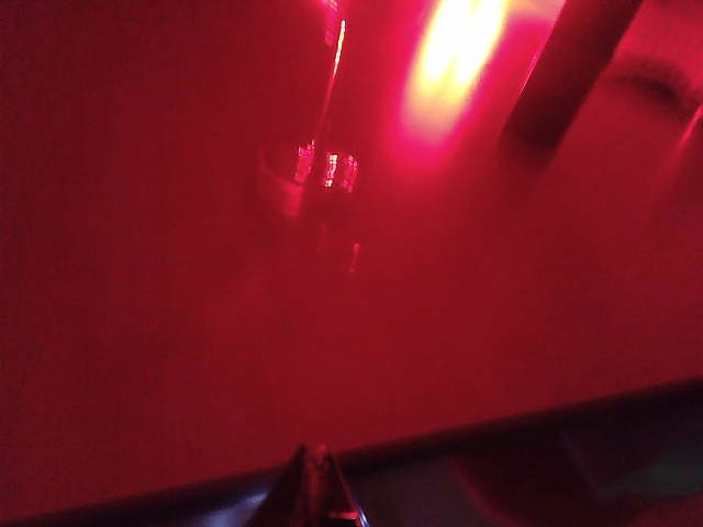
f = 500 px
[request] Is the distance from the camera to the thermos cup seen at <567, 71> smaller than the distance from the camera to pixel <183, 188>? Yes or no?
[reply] no
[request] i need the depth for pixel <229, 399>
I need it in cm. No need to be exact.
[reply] 21
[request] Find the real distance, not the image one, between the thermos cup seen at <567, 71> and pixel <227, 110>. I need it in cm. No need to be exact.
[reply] 32
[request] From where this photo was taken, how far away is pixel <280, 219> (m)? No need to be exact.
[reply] 0.31
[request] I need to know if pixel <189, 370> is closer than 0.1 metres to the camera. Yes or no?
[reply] no
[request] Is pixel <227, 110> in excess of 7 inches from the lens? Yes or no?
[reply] yes
